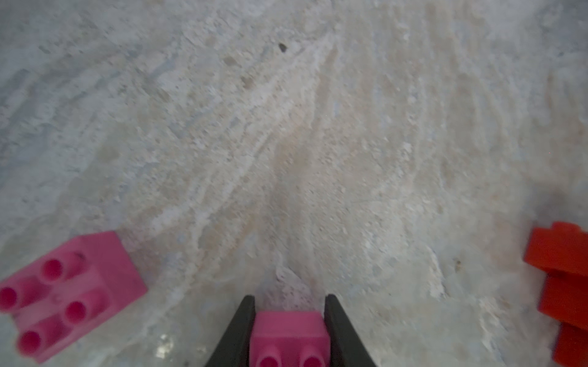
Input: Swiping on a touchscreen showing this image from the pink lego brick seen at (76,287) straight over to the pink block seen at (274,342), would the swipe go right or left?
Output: right
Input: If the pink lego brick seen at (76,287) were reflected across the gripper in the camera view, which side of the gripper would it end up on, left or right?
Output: right
